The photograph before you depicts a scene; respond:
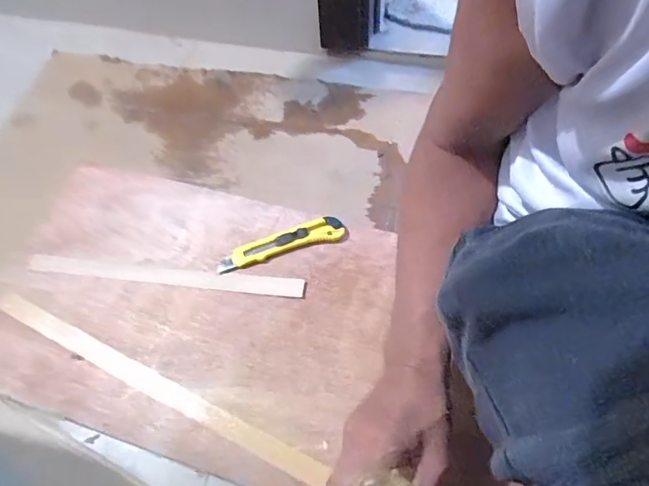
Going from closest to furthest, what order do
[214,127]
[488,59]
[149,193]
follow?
[488,59] → [149,193] → [214,127]

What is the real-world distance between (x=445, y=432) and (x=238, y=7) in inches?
34.91

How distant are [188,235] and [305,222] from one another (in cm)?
15.4

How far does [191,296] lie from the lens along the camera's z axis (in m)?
0.549

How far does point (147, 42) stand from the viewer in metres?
0.889

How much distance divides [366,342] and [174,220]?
300 millimetres

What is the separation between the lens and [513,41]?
10.67 inches

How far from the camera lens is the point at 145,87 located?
2.602ft

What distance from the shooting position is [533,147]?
30.6 cm

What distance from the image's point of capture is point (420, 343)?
371 millimetres

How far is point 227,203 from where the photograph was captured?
2.032 ft

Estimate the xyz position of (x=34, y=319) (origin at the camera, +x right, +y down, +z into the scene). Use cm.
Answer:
(-34.2, 9.1, 53.7)

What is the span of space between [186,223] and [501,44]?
0.447 meters

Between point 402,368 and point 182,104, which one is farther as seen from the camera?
point 182,104

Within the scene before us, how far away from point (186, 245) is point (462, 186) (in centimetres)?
36.7

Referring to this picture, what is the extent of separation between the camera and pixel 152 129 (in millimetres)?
719

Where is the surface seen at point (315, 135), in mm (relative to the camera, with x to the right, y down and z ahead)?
(-14, -168, 710)

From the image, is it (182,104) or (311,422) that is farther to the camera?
(182,104)

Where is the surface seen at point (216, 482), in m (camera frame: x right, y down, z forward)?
(-0.108, 0.241, 0.456)

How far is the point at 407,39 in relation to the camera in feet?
2.618

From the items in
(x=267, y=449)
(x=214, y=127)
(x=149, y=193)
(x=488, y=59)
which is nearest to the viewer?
(x=488, y=59)

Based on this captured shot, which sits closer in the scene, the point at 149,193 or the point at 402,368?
the point at 402,368

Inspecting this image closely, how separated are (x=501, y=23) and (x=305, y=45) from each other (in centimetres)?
87.2
